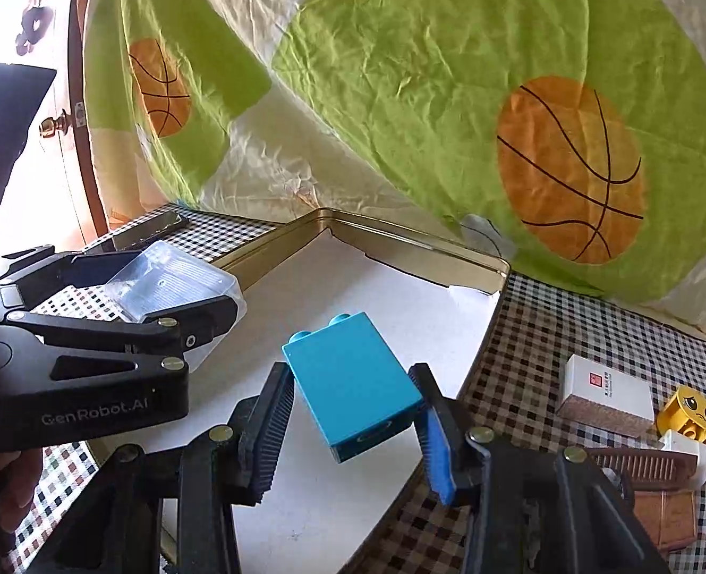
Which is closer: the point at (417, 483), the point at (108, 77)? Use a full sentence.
For the point at (417, 483) versus the point at (108, 77), closer to the camera is the point at (417, 483).
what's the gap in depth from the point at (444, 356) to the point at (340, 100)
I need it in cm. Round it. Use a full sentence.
Relative to the camera, the point at (340, 100) is deeper than the point at (444, 356) by 6 cm.
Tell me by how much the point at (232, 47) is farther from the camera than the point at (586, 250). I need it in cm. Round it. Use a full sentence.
The depth of the point at (232, 47) exceeds that of the point at (586, 250) by 5 cm.
